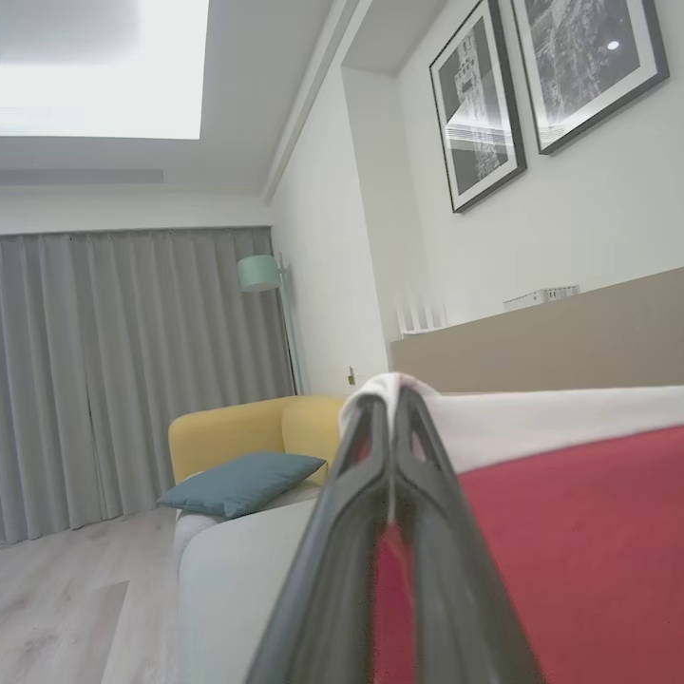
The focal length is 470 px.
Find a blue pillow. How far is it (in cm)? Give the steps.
Pixel: (240, 480)
Opposite edges: (181, 511), (314, 457)
Apparent size = √((314 − 181)² + (511 − 457)²) = 144 px
Physical size ≈ 52.9 cm
Distance from the camera = focal length × physical size ÷ apparent size = 470 × 52.9 ÷ 144 = 172.7 cm
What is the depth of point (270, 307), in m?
3.85
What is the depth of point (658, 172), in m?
1.10
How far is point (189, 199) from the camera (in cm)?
364.5
